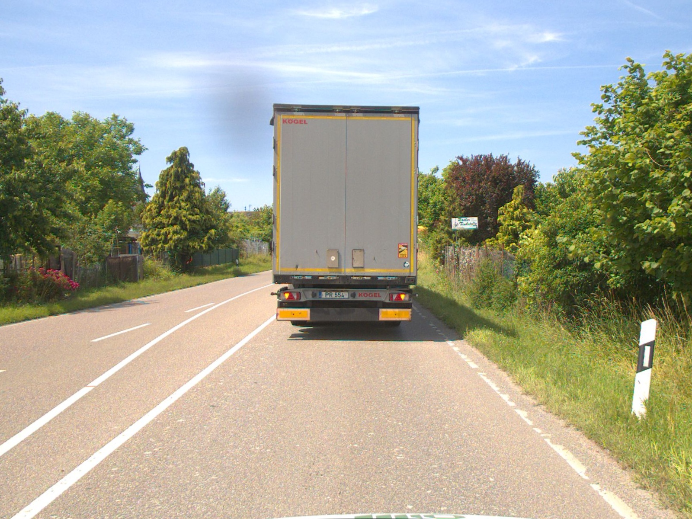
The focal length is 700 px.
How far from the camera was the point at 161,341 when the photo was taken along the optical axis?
12302 mm

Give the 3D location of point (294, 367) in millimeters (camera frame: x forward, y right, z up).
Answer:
(9465, -694, -1392)

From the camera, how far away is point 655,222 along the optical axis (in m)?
8.41

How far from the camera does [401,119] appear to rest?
39.5 ft

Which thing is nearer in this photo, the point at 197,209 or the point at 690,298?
the point at 690,298

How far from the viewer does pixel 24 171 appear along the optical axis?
19127 millimetres

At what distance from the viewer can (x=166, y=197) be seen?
43.3 metres

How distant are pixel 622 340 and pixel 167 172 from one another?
36.9 m

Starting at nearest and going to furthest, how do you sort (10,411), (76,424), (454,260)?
(76,424) → (10,411) → (454,260)

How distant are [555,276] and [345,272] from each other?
3656 mm

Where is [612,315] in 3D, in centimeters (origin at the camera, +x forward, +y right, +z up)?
(1105, 427, -86)

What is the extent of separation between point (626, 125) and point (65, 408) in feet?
28.8

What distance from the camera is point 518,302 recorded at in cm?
1634

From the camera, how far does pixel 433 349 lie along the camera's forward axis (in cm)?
1131

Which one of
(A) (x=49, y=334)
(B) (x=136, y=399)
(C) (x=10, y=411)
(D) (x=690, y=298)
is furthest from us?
(A) (x=49, y=334)

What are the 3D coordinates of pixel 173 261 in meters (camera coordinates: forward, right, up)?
(42.05, -10.27, -0.09)

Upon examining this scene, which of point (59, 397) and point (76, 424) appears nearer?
point (76, 424)

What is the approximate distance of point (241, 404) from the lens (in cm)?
711

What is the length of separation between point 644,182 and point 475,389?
3.89m

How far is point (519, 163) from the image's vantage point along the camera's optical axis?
4217 centimetres

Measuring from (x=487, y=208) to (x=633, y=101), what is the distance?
32408 millimetres

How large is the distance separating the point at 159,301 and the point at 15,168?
592 cm

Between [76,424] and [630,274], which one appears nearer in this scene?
[76,424]
